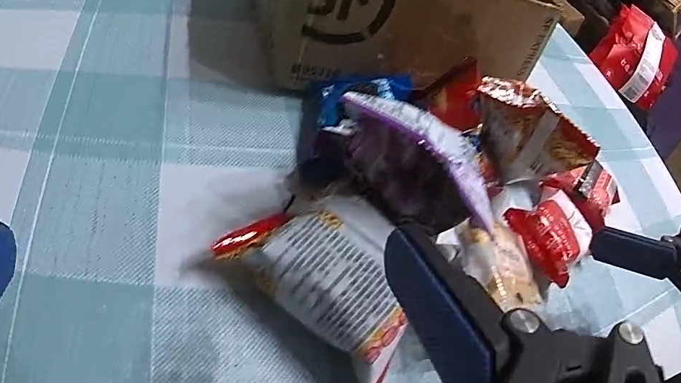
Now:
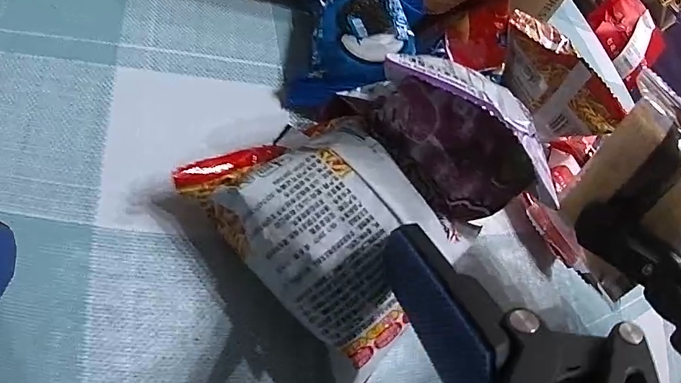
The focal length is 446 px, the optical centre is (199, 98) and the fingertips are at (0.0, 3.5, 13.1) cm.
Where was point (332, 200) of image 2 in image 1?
[332, 245]
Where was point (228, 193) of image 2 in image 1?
[255, 253]
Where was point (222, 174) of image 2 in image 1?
[249, 240]
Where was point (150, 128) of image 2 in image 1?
[192, 210]
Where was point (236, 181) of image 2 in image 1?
[260, 243]
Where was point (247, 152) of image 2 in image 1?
[266, 220]
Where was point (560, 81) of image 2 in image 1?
[532, 130]
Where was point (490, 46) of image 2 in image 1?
[465, 112]
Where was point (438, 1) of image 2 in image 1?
[425, 75]
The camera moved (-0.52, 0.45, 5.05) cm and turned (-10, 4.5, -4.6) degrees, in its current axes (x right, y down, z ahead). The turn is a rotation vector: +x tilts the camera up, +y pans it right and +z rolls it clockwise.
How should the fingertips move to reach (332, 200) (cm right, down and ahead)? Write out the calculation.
In image 1: (332, 245)
Lens distortion: significant, but it mostly cancels in the depth
Corrected for the turn = (332, 245) rotated by (10, -4.5, 4.6) degrees = (282, 169)
Shift in x = 282 − 332 = -50 px
Pixels from centre = 282 − 199 = 83 px
Depth = (focal length × move right − pixels from centre × move ahead) / shift = (446 × (-0.52) − 83 × 5.05) / (-50) = (-231.92 − 419.15) / (-50) = -651.07 / (-50) = 13.0 cm
Right of the camera ≈ 4.1 cm
Down from the camera ≈ 3.1 cm
Offset = (right, down, depth) − fingertips = (4.1, 3.1, 13.0) − (0.0, 3.5, 13.1) = (4.1, -0.4, -0.1) cm
Between the fingers? maybe
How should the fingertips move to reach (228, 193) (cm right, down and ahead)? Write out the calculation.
In image 1: (255, 253)
Lens distortion: too large to triangulate
Estimated depth ≈ 13.6 cm
Right of the camera = (x − centre x) × depth / focal length = (228 − 199) × 13.6 / 446 = 0.9 cm
Down from the camera = (y − centre y) × depth / focal length = (193 − 98) × 13.6 / 446 = 2.9 cm
Offset = (right, down, depth) − fingertips = (0.9, 2.9, 13.6) − (0.0, 3.5, 13.1) = (0.9, -0.6, 0.5) cm
Between the fingers? maybe
